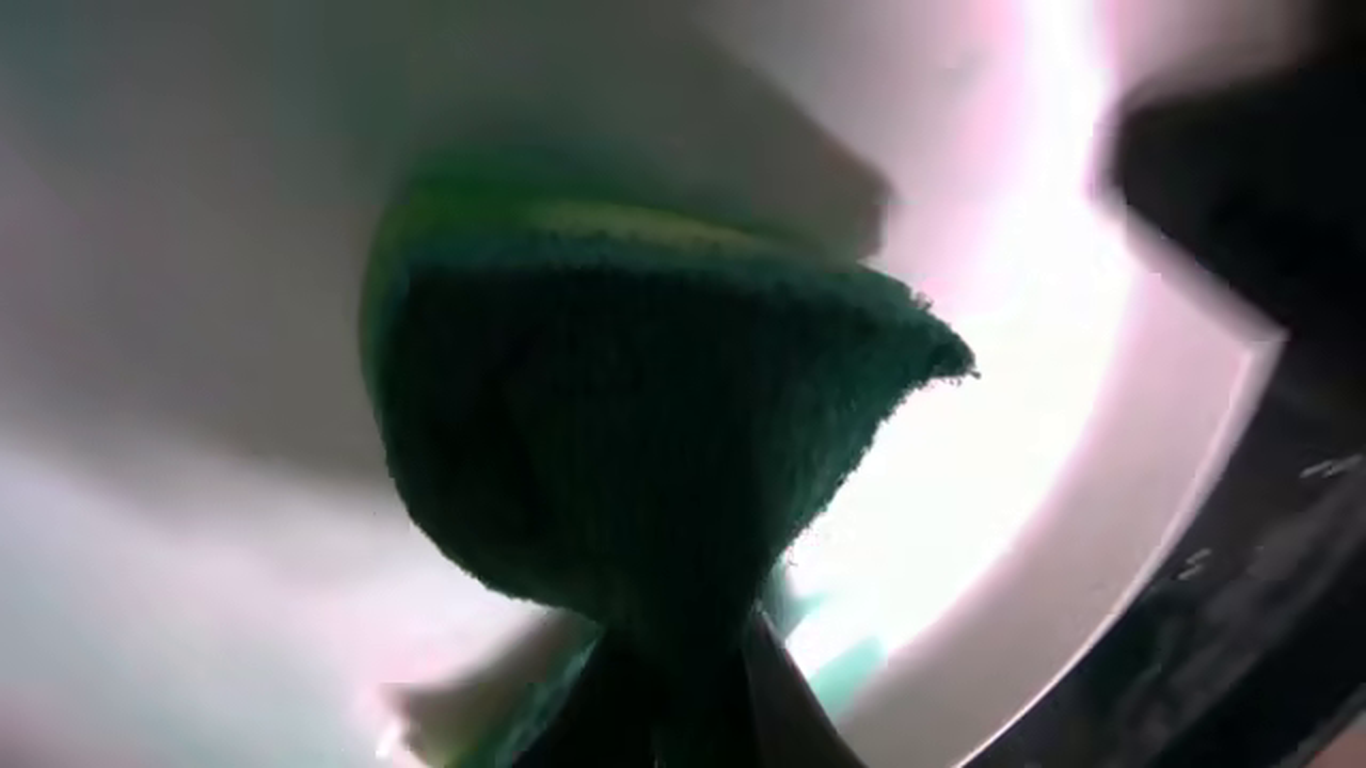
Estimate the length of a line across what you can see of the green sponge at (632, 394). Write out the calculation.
Physical span ≈ 5.1 cm
Opposite edges: (538, 602), (712, 220)
Span in pixels = √((712 − 538)² + (602 − 220)²) = 420 px
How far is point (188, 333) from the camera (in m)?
0.073
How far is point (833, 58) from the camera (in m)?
0.079
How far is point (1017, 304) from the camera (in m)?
0.105
